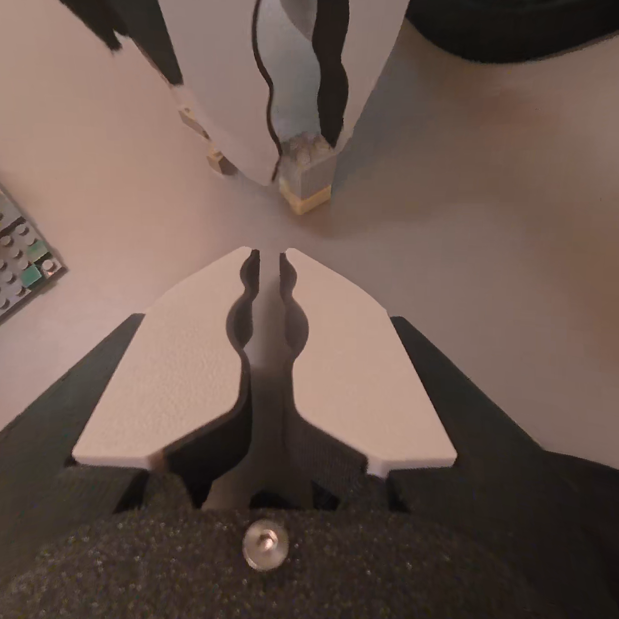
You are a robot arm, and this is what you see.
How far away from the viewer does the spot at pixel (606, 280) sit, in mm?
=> Somewhere near 159 mm.
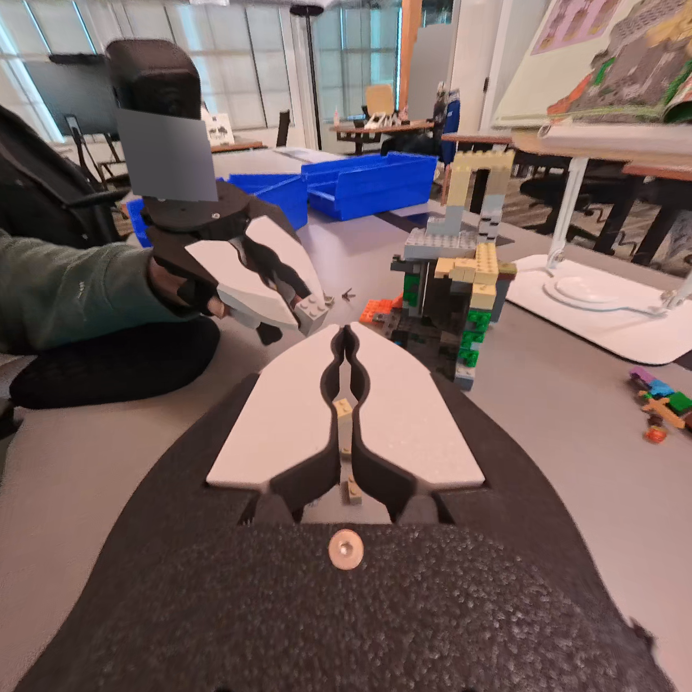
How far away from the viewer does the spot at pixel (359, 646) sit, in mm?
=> Somewhere near 40 mm.
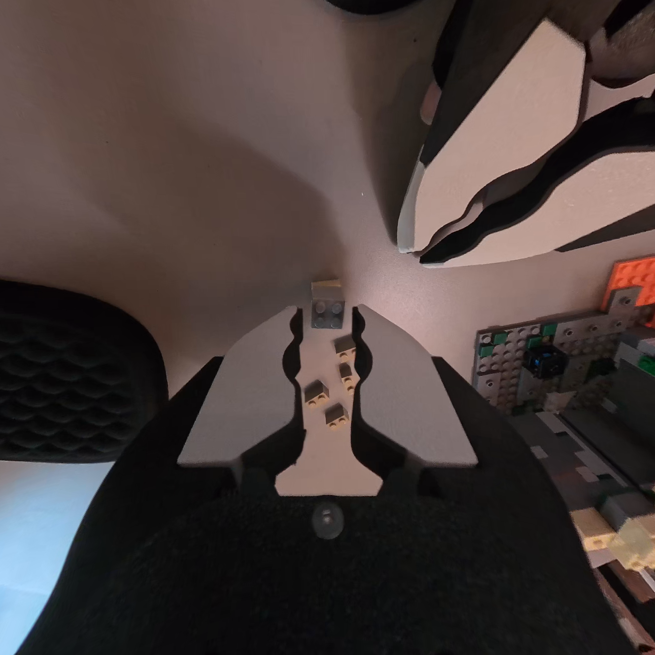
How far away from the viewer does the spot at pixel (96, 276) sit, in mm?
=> Somewhere near 150 mm.
